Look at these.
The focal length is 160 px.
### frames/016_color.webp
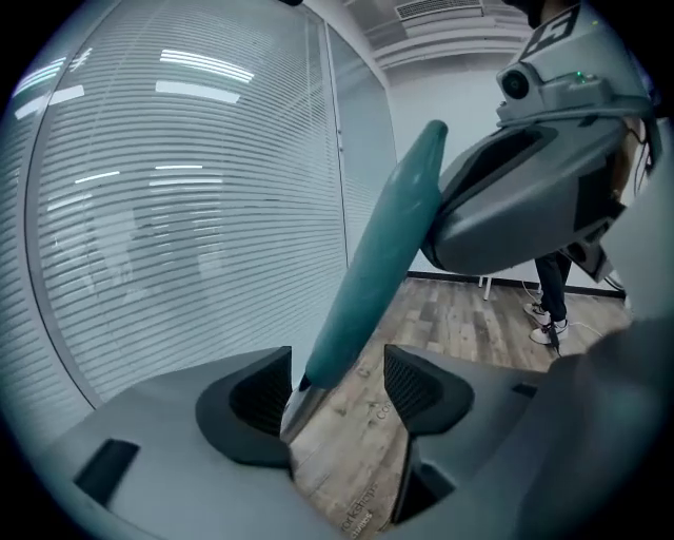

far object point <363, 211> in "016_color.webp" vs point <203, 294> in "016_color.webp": point <363, 211> in "016_color.webp"
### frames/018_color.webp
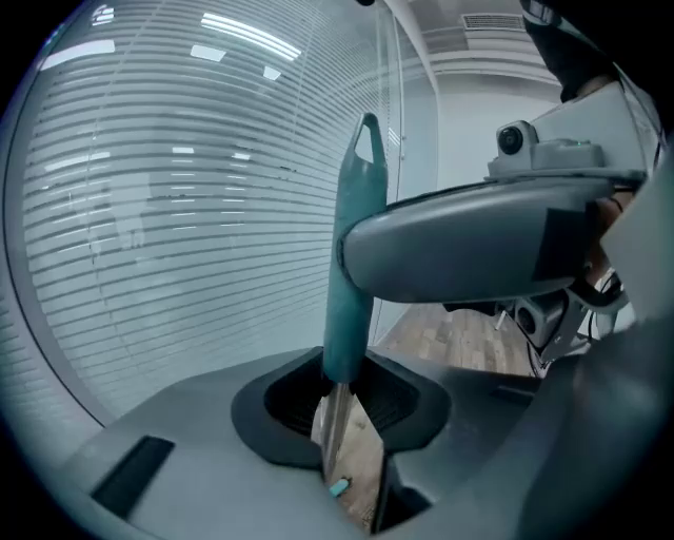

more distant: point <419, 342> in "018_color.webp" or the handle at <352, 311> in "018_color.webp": point <419, 342> in "018_color.webp"
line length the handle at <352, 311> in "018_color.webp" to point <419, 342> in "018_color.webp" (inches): 48
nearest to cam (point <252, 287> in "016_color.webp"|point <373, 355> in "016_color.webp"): point <252, 287> in "016_color.webp"
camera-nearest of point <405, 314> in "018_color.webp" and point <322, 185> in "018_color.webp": point <322, 185> in "018_color.webp"
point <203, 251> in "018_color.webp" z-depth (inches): 9
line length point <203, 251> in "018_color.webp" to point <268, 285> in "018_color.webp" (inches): 6
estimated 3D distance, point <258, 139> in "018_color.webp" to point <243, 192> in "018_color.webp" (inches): 4
